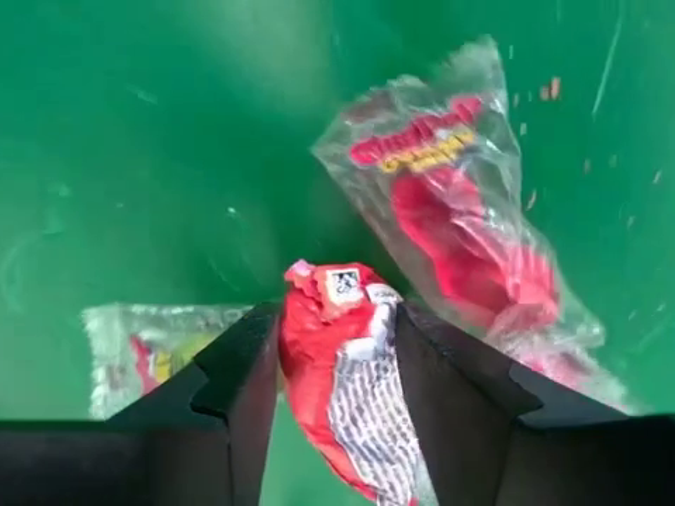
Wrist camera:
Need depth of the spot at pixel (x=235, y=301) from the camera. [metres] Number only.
0.122
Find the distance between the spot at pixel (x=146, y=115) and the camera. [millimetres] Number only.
99
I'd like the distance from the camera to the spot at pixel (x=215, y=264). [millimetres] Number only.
117
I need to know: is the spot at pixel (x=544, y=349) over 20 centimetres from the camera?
No
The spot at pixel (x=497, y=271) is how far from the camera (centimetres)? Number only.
9.9
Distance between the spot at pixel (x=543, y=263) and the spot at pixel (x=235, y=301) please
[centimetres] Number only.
7.5
